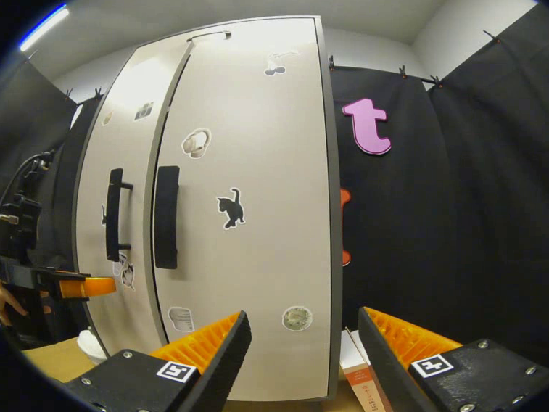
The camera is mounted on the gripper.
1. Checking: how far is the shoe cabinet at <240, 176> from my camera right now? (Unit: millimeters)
Roughly 330 mm.
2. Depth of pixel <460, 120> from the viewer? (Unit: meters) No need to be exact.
Maybe 0.71 m.
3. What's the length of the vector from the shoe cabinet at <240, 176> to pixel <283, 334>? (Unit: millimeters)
Straight line: 273 mm.
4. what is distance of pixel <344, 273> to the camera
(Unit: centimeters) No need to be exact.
It's 73 cm away.
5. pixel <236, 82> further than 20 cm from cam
yes
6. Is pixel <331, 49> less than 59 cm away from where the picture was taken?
no
